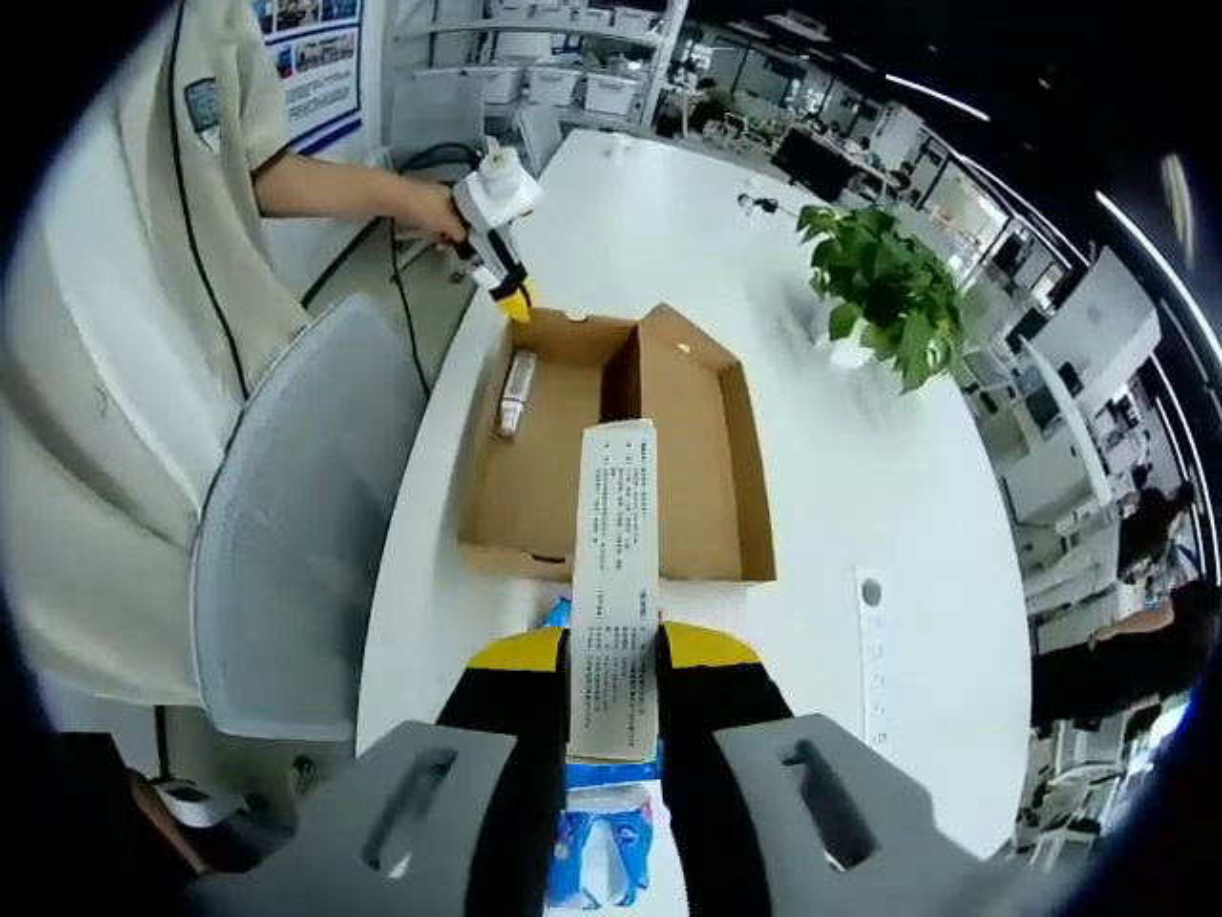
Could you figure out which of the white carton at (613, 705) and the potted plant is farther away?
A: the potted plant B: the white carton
A: the potted plant
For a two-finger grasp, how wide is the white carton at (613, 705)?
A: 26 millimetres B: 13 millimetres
A: 26 millimetres
